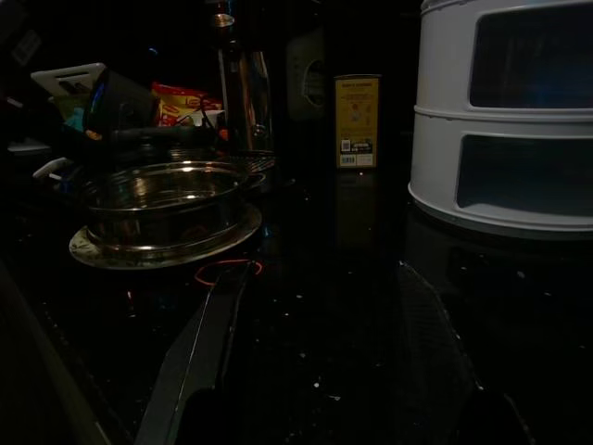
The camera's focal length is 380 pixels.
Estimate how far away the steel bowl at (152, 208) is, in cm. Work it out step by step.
Physical span ≈ 13.2 cm
Edges: (90, 218), (240, 195)
Span in pixels = √((240 − 90)² + (218 − 195)²) = 152 px
Depth = focal length × physical span / span in pixels = 380 × 13.2 / 152 = 33.0 cm
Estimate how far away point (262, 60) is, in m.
0.50
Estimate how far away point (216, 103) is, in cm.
85.6
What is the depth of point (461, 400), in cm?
6.6
